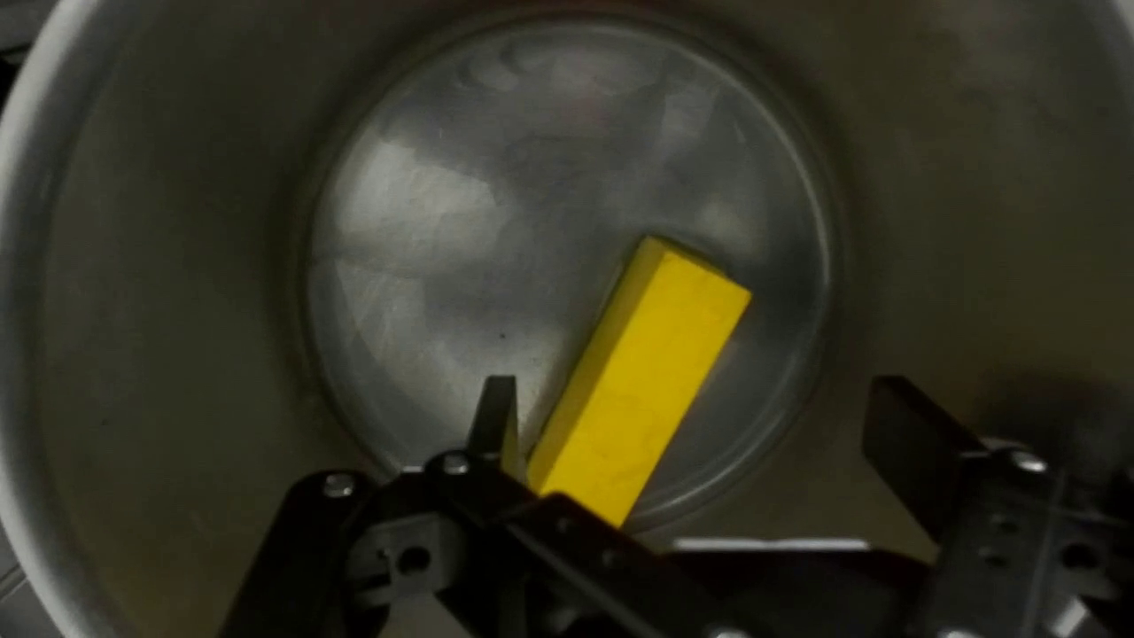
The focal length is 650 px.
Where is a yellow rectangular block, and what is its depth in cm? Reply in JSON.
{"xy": [642, 380], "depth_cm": 17.1}
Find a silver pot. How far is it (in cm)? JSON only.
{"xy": [31, 221], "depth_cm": 8.7}
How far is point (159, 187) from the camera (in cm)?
10.9
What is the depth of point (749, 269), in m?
0.194
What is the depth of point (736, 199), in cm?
18.7
